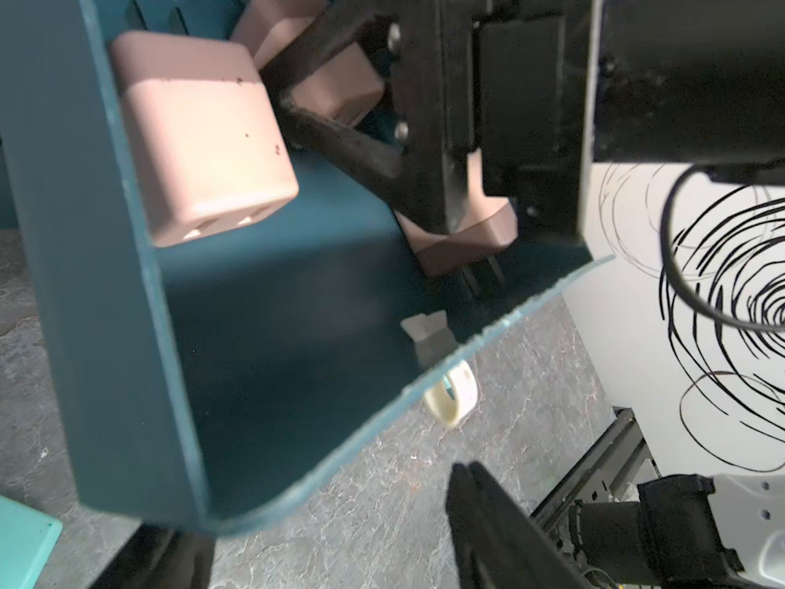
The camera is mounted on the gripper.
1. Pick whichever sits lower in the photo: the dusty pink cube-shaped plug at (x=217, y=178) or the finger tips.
the finger tips
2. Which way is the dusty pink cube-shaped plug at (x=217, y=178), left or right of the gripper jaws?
left
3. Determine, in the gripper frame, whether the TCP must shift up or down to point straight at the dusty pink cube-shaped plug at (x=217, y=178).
up
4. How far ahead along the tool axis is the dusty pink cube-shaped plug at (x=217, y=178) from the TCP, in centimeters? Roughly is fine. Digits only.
4
